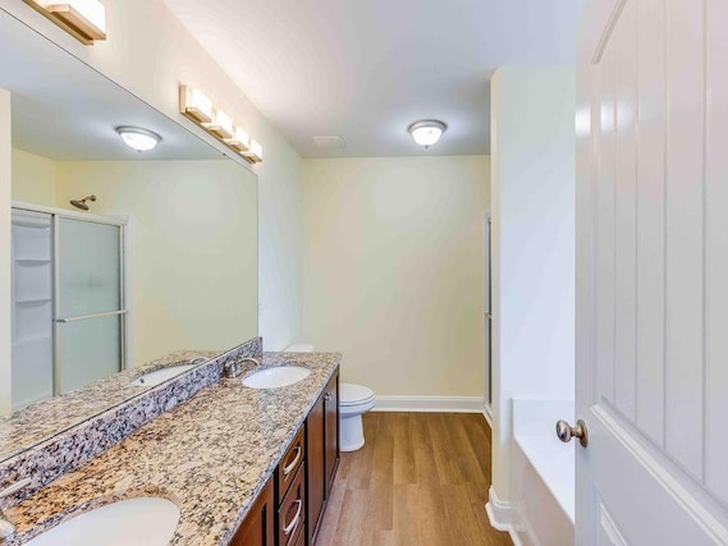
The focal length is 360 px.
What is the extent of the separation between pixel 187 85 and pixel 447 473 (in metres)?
2.64

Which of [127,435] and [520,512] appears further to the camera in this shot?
[520,512]

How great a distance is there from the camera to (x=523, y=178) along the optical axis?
188 cm

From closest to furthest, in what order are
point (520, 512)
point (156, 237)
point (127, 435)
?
1. point (127, 435)
2. point (156, 237)
3. point (520, 512)

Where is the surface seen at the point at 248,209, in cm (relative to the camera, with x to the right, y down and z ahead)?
(-70, -39, 224)

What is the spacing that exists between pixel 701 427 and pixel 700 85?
484 mm

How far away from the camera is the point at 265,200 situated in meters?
2.50

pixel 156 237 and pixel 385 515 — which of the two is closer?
pixel 156 237

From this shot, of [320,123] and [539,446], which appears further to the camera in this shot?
[320,123]

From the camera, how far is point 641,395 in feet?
2.11

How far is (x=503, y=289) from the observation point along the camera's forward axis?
1902 mm

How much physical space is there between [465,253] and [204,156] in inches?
92.5

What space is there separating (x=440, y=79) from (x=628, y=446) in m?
1.96

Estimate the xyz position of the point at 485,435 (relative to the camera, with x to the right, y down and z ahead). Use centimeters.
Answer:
(100, 133, 290)

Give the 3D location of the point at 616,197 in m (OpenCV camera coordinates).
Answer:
(0.54, -0.16, 0.74)

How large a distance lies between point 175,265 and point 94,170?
0.53m

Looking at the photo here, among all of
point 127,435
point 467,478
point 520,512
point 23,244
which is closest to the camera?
point 23,244

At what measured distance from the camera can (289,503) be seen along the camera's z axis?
1.30 m

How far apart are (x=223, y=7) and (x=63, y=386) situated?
1.51 m

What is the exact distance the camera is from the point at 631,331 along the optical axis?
26.8 inches

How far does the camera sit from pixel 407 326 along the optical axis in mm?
3403

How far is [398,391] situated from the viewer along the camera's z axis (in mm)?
3421

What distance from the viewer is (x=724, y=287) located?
0.45 meters
